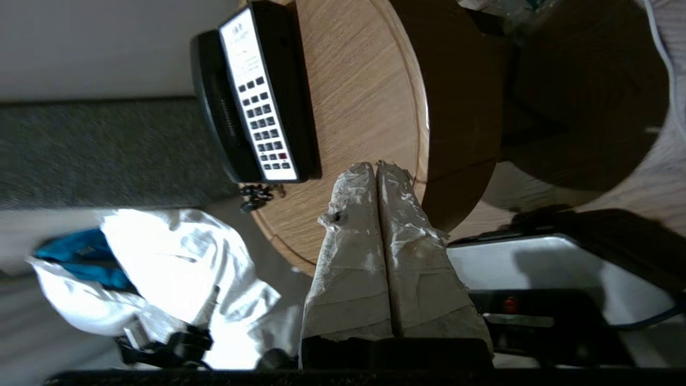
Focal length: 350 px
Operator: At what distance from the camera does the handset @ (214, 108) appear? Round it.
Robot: around 45 cm
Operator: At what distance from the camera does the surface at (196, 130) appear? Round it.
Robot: around 84 cm
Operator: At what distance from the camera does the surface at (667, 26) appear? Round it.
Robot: around 60 cm
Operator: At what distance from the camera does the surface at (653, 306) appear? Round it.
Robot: around 50 cm
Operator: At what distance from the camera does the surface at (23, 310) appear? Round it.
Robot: around 181 cm
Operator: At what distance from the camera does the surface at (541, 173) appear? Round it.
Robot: around 81 cm
